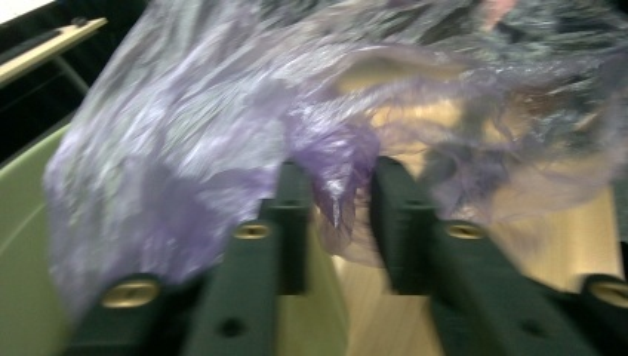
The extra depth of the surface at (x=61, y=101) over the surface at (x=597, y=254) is 151 centimeters.
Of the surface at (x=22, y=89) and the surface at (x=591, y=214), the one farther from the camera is the surface at (x=22, y=89).
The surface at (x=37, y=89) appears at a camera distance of 165 centimeters.
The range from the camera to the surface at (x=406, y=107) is 12 centimeters.
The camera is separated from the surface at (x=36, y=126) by 168 centimeters.
